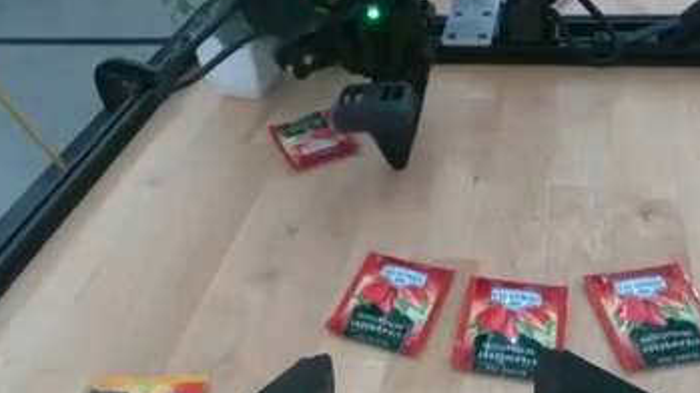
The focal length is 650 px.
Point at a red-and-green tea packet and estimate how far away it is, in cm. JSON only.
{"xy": [388, 309], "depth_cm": 43.5}
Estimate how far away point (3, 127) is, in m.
2.51
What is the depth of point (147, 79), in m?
0.67
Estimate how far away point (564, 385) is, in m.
0.09
